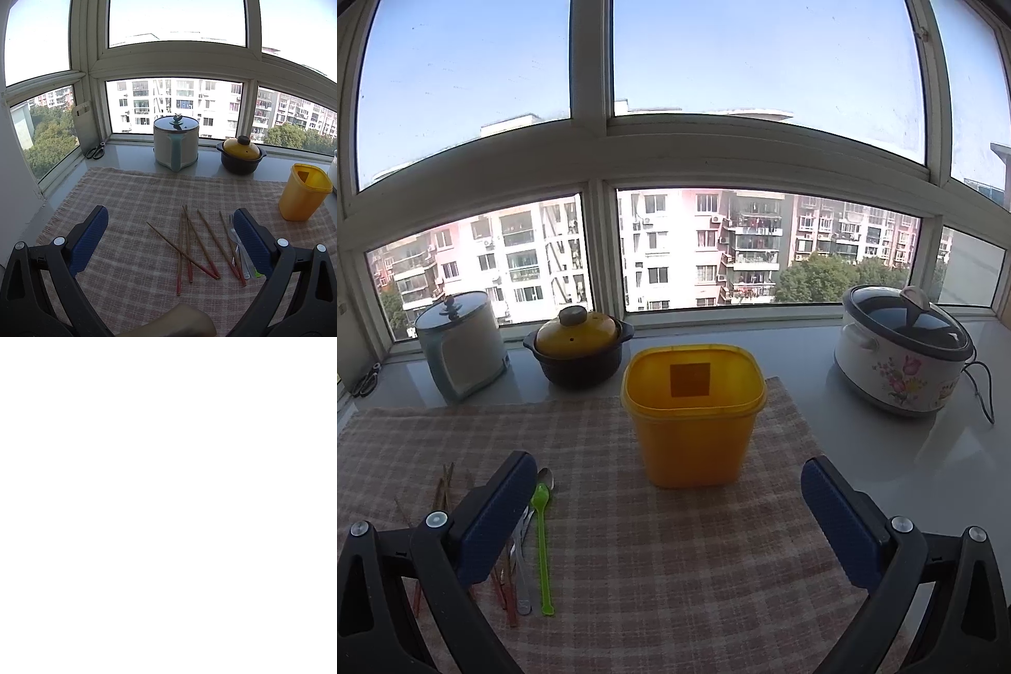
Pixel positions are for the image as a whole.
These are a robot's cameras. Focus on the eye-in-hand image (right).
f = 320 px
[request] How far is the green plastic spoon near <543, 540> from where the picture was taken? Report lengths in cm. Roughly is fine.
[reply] Around 30cm.
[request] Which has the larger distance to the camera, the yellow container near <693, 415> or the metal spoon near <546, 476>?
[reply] The metal spoon, I'd say.
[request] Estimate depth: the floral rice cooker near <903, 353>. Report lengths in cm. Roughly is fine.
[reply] Maybe 38cm.
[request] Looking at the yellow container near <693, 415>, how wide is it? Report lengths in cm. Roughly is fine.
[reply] Best guess: 12cm.
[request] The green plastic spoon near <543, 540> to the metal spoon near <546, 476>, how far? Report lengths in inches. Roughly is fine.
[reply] Around 3in.
